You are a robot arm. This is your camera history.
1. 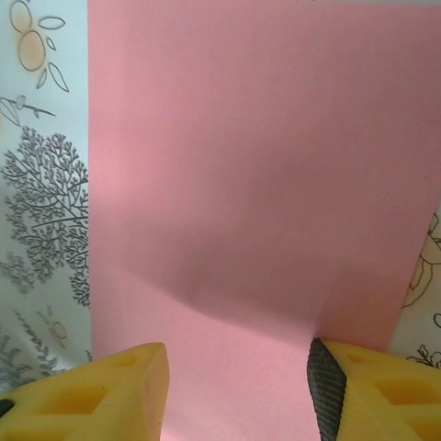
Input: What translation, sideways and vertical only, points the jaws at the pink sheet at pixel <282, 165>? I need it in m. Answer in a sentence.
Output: For a straight-on approach to the pink sheet at pixel <282, 165>, shift the end effector 0.009m to the right and 0.048m up.
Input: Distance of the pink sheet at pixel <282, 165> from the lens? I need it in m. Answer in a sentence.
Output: Along the camera's viewing axis, the pink sheet at pixel <282, 165> is 0.083m out.
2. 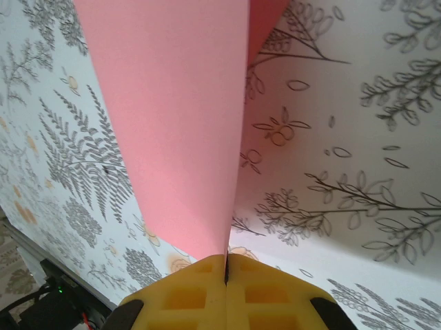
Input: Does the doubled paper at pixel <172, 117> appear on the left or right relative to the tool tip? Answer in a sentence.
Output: The doubled paper at pixel <172, 117> is positioned to the gripper's left.
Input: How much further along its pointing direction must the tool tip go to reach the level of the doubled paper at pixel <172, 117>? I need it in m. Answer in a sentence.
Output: Only counting the approach direction, the doubled paper at pixel <172, 117> is forward of the fingertip plane by 0.037m.
